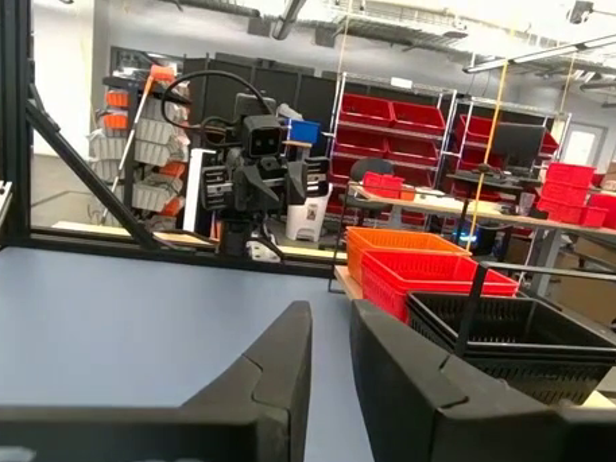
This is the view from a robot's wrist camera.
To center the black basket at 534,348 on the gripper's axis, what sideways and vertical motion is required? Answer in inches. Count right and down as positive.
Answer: 7.3, 5.6
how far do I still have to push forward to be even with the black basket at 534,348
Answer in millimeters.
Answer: 193
